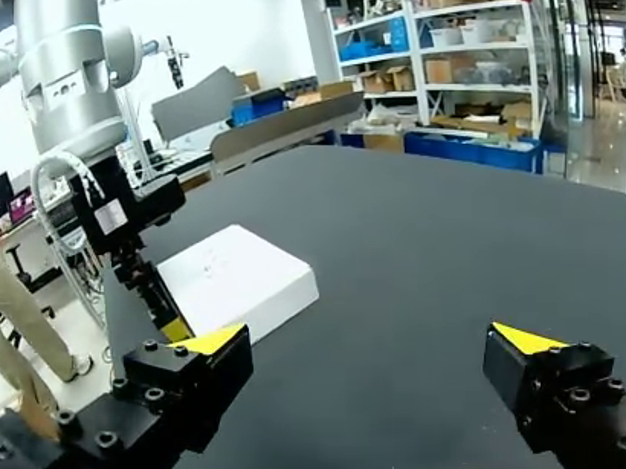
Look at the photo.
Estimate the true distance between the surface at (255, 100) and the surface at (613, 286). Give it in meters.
2.47 metres
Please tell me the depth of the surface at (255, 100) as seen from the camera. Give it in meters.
2.30 metres
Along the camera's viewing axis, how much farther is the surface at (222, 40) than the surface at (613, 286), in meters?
2.88 metres
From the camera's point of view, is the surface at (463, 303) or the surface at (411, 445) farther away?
the surface at (463, 303)
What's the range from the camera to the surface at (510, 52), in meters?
2.08 metres
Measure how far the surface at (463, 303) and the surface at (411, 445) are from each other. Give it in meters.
0.15 metres
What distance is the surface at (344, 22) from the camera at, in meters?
3.27 metres
